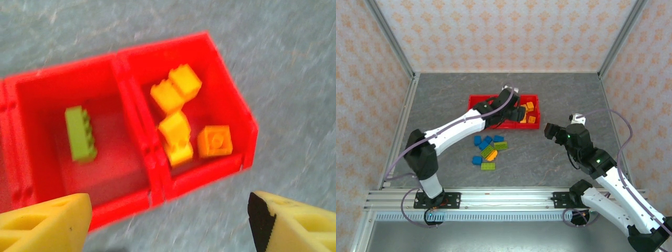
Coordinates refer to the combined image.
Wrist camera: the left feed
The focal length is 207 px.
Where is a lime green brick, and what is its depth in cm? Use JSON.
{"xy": [80, 133], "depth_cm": 24.8}
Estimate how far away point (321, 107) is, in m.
0.34
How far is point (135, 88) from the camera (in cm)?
22.6
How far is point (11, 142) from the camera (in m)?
0.19
